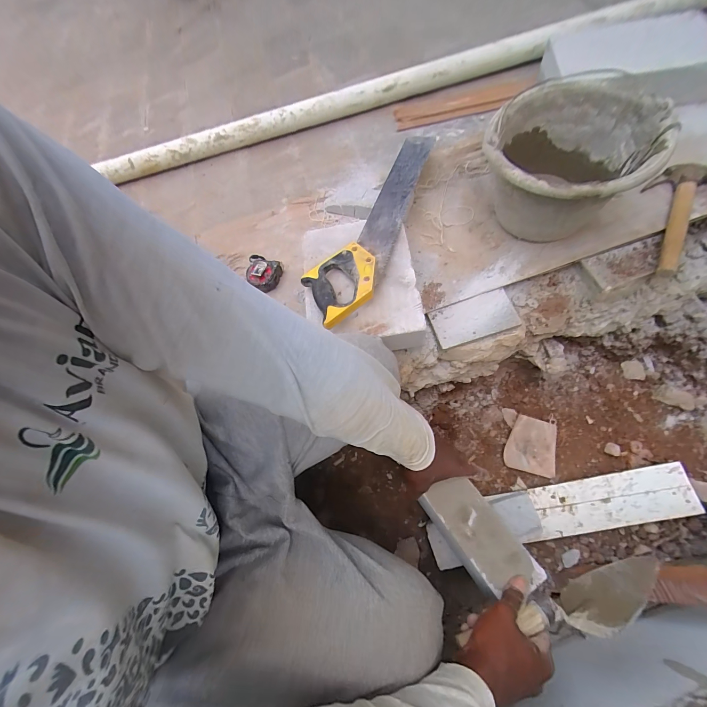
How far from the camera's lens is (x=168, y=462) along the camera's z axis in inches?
9.23

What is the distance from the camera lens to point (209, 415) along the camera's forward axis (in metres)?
0.408

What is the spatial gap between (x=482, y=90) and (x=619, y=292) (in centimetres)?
67.7

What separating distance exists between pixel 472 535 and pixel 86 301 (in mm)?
521

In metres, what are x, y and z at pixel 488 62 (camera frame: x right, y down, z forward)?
(0.358, -0.771, 0.813)

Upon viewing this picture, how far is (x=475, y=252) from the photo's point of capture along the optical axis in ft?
1.985

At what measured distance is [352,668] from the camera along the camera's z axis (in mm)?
309

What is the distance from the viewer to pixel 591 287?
1.889 feet

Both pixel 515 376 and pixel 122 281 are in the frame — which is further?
pixel 515 376

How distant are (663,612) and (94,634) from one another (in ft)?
2.533

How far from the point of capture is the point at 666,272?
0.508m

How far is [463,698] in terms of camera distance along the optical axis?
0.295 meters

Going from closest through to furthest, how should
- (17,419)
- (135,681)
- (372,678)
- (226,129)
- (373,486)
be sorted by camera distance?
(17,419), (135,681), (372,678), (373,486), (226,129)

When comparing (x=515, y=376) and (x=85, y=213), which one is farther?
(x=515, y=376)

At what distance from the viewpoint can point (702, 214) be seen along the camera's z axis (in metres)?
0.559

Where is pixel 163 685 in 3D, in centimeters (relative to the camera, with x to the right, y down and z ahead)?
(-20.1, 35.1, 32.5)

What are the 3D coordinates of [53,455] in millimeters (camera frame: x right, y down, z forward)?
(-159, 54, 163)

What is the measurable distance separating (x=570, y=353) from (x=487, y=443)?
28.4 cm

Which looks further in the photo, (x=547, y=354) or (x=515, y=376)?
(x=515, y=376)

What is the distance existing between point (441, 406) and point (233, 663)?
564mm

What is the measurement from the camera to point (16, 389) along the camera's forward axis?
0.457ft

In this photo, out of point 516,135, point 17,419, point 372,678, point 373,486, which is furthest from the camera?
point 373,486

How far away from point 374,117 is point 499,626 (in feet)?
3.603
